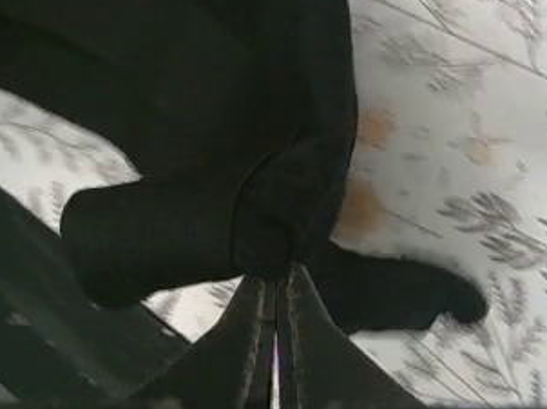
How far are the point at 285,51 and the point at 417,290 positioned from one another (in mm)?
110

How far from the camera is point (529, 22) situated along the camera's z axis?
0.893ft

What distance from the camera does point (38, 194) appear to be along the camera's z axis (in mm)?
416

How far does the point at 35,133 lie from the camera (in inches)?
16.06

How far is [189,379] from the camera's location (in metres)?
0.086

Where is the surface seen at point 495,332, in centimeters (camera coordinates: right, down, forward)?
(9.5, 5.4, 30.2)

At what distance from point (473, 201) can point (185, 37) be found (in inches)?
5.32

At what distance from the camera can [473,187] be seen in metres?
0.295

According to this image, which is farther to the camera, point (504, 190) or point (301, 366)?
point (504, 190)

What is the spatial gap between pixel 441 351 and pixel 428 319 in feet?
0.074

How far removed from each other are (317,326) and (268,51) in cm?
18.0

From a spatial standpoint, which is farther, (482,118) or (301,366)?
(482,118)

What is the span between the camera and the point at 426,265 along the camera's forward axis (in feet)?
0.998

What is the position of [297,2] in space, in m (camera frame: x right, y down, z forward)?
(0.009, -0.078, 0.272)

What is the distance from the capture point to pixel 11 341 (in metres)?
0.451

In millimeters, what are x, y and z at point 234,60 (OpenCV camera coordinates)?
(-15, -55, 269)

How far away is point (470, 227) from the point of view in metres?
0.299

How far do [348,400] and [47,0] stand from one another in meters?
0.218

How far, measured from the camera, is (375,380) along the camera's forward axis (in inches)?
3.36

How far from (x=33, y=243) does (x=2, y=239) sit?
26 mm
